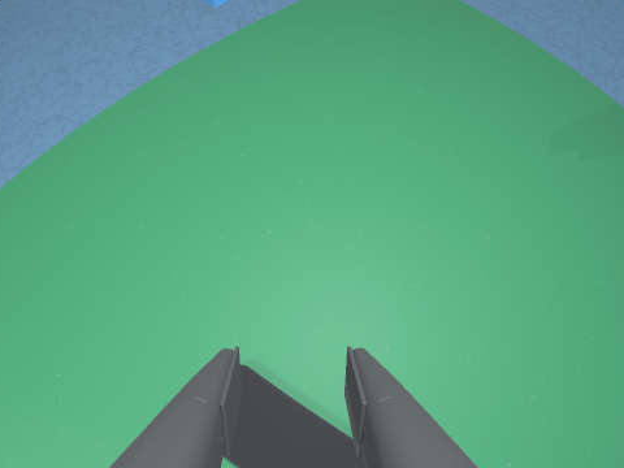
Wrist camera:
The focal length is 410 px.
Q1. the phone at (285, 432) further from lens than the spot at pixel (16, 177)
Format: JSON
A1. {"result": false}

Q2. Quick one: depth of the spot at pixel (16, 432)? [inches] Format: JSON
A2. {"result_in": 11.2}

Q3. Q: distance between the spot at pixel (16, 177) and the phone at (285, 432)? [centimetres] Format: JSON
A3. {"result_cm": 45.2}

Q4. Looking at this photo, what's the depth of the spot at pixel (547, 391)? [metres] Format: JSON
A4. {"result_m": 0.314}

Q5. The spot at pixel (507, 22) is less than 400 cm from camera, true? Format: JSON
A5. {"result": true}

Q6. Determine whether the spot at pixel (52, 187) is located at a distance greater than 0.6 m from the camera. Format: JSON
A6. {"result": false}

